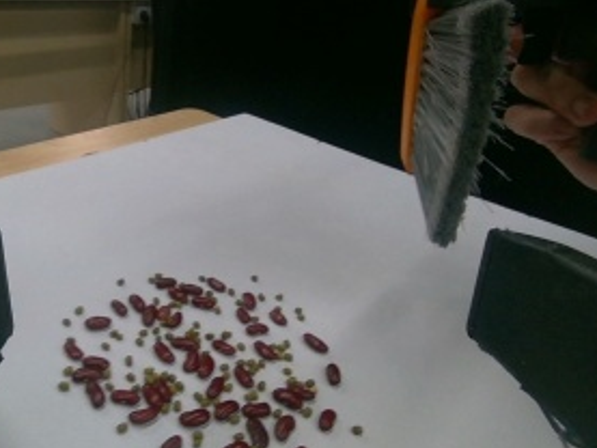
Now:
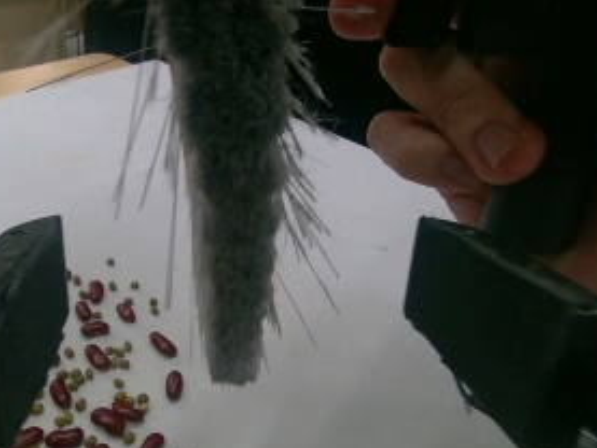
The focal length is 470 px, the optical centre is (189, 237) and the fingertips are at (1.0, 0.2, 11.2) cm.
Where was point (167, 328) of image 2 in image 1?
[315, 330]
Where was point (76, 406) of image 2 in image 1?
[258, 386]
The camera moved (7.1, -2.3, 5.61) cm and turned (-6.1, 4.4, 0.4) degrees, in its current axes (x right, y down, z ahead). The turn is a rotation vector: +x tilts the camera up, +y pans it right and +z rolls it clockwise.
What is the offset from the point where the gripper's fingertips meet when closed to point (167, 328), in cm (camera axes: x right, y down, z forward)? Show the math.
In image 1: (315, 330)
Lens distortion: small
Corrected for the turn = (315, 330) rotated by (6.1, -4.4, -0.4) degrees = (276, 277)
Disparity in x = 276 - 167 = 109 px
Pixels from centre = 276 - 189 = 87 px
Depth = (focal length × move right - pixels from centre × move ahead) / disparity = (470 × 7.1 - 87 × 5.61) / 109 = (3337 - 488.07) / 109 = 2848.93 / 109 = 26.1 cm
Right of the camera = (x - centre x) × depth / focal length = (167 - 189) × 26.1 / 470 = -1.2 cm
Down from the camera = (y - centre y) × depth / focal length = (328 - 237) × 26.1 / 470 = 5.1 cm
From the fingertips = (right, down, depth) - fingertips = (-1.2, 5.1, 26.1) - (1.0, 0.2, 11.2) = (-2.2, 4.9, 14.9) cm
Between the fingers? no
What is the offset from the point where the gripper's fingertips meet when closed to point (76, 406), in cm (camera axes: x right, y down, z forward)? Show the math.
In image 1: (258, 386)
Lens distortion: small
Corrected for the turn = (258, 386) rotated by (6.1, -4.4, -0.4) degrees = (221, 331)
Disparity in x = 221 - 76 = 145 px
Pixels from centre = 221 - 189 = 32 px
Depth = (focal length × move right - pixels from centre × move ahead) / disparity = (470 × 7.1 - 32 × 5.61) / 145 = (3337 - 179.52) / 145 = 3157.48 / 145 = 21.8 cm
Right of the camera = (x - centre x) × depth / focal length = (76 - 189) × 21.8 / 470 = -5.2 cm
Down from the camera = (y - centre y) × depth / focal length = (406 - 237) × 21.8 / 470 = 7.8 cm
From the fingertips = (right, down, depth) - fingertips = (-5.2, 7.8, 21.8) - (1.0, 0.2, 11.2) = (-6.2, 7.6, 10.6) cm
Between the fingers? no
